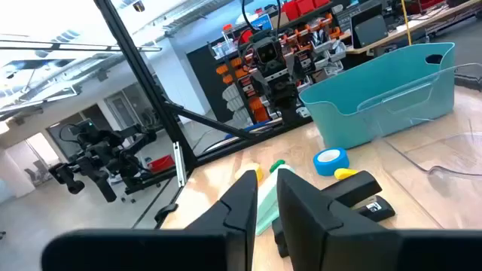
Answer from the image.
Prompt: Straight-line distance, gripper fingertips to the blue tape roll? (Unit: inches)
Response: 15.1 in.

